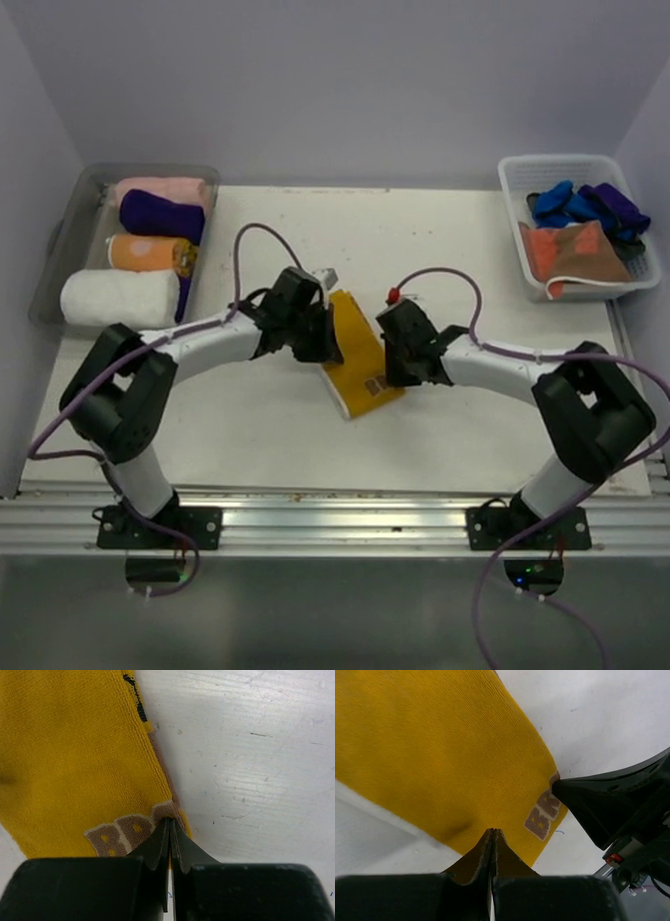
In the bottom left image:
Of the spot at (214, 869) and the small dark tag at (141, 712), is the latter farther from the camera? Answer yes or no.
yes

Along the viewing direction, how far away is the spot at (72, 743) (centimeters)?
12.7 cm

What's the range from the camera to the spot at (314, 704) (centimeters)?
11.5 cm

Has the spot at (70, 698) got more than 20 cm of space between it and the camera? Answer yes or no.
no

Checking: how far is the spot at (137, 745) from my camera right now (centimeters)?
12.3 cm

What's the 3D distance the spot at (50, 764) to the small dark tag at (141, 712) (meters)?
0.069 m

